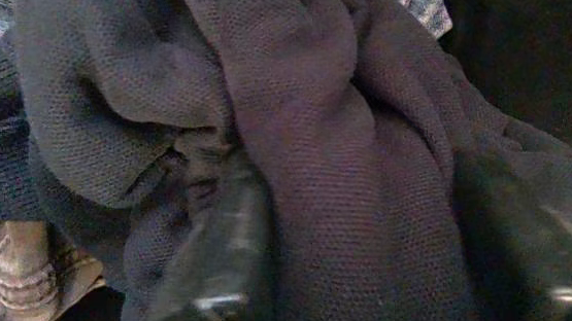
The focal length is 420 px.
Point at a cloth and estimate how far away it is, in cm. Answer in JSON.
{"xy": [193, 20], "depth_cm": 9.1}
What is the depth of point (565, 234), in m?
0.065
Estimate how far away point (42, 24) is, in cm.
8.2
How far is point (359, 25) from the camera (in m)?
0.101
